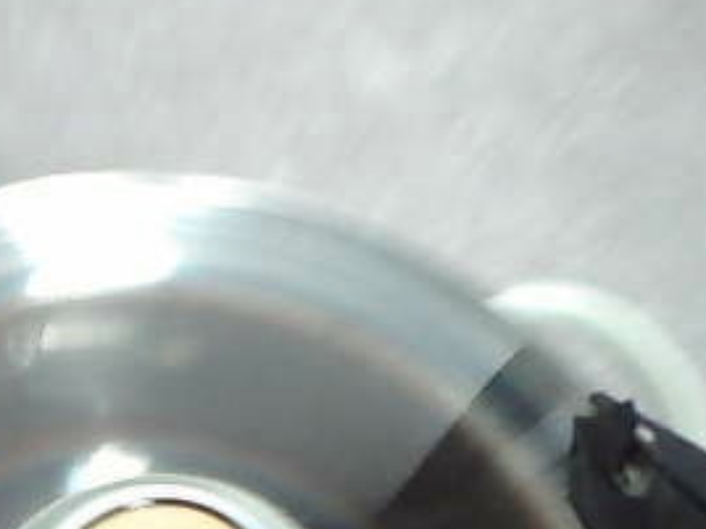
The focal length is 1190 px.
Q1. I'm trying to tell which is farther from the camera, pixel (x=248, y=206) or pixel (x=591, y=198).
A1. Pixel (x=591, y=198) lies farther out.

Q2. Would pixel (x=633, y=164) be farther from the viewpoint than pixel (x=601, y=448)?
A2. yes

Q3. i need the depth for pixel (x=309, y=161)
Use cm.
A3. Around 47.5 cm.

Q4. So how far away from us is pixel (x=306, y=98) in this picture in cm?
A4. The depth is 49.3 cm.

Q5. At what distance from the camera does pixel (x=127, y=25) appear in cm?
A5. It's roughly 49.8 cm from the lens.

Q6. Any idea how far pixel (x=591, y=198) is from pixel (x=601, y=448) in cm?
A6. Roughly 36.6 cm in a straight line.

Q7. Give me the direct distance from pixel (x=127, y=25) to pixel (x=306, y=98). Use cm.
A7. 8.4 cm or so.

